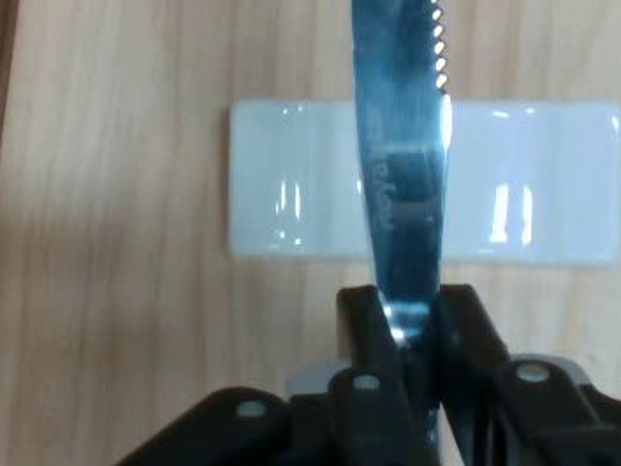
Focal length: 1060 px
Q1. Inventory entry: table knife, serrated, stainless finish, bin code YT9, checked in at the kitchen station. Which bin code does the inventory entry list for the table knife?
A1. The listed bin code is YT9.

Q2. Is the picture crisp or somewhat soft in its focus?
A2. Somewhat soft

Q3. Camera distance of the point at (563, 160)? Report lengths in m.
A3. 0.277

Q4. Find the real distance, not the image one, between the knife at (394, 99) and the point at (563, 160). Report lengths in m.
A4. 0.106

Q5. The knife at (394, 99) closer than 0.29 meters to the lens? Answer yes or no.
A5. yes

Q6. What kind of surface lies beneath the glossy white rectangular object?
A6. A light wood-grain surface

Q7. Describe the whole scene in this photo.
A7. A black gripper holds a shiny metal knife with a serrated edge, pointing away from the camera. Behind the blade, a glossy white rectangular dish or tray lies on a pale wood-grain surface.

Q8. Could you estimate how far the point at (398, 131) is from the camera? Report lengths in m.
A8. 0.185

